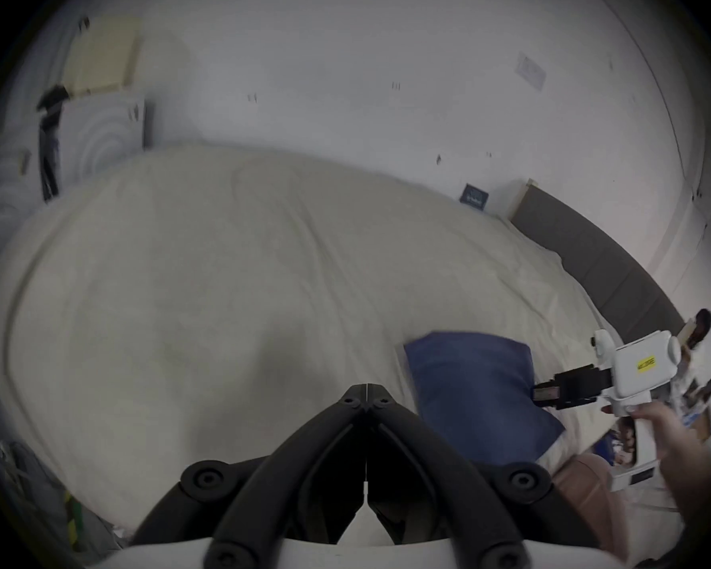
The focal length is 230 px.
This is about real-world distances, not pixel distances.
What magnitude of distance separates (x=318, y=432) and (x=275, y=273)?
23.2cm

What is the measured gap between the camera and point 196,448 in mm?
121

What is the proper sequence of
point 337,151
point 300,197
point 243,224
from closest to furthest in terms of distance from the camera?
point 243,224 < point 300,197 < point 337,151

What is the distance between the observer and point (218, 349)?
0.18 meters

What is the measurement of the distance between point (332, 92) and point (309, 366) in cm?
112.9

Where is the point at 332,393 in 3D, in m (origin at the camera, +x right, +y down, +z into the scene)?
(-0.022, 0.103, 0.199)

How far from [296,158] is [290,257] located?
0.56 meters

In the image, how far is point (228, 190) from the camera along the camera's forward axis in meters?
0.38

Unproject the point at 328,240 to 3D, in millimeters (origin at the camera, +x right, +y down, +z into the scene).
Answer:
(-44, -72, 363)

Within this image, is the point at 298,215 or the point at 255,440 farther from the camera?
the point at 298,215

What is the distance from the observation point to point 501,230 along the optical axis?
843mm

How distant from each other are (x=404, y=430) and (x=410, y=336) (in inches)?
8.74

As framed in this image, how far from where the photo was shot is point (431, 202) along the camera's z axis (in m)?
0.77

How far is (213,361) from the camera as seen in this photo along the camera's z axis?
0.576ft

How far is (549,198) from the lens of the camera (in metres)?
0.76

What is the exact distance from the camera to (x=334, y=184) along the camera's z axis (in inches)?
22.66

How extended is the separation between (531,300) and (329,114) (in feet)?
3.60

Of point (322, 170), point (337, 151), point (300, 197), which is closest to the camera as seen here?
point (300, 197)

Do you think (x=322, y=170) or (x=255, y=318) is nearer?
(x=255, y=318)

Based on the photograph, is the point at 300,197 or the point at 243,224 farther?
the point at 300,197

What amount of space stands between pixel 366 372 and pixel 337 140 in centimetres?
107.7

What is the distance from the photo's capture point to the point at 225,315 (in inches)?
8.25

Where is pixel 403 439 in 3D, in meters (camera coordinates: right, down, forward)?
(0.016, 0.052, 0.063)
